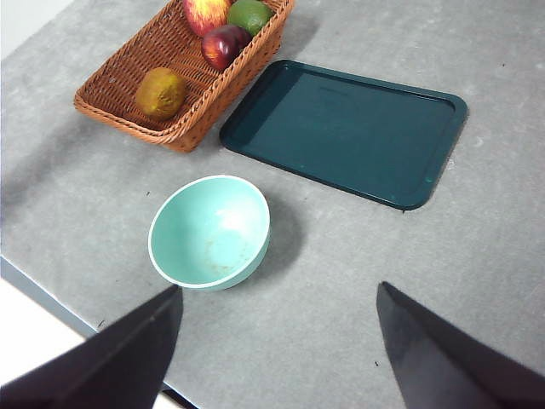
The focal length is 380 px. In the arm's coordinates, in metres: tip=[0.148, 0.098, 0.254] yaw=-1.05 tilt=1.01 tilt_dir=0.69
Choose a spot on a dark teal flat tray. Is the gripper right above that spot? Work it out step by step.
Dark teal flat tray: at (345, 128)
Spot straight below the gripper: (349, 405)
Offset right in the image ~ 0.025 m
Offset up in the image ~ 0.291 m
Image right, in the arm's axes = (cos(yaw), sin(yaw)) = (cos(-1.05), sin(-1.05)) = (0.498, -0.867)
Image up, in the arm's axes = (-sin(yaw), cos(yaw)) = (0.867, 0.498)
Move = offset right * image right + offset up * image up = 0.025 * (0.498, -0.867) + 0.291 * (0.867, 0.498) = (0.265, 0.123) m
New position = tip + move = (0.148, 0.098) + (0.265, 0.123) = (0.413, 0.221) m
Distance to move = sqrt(0.265**2 + 0.123**2) = 0.292 m
Lined up (within 0.02 m)? 0.292 >= 0.02, so no
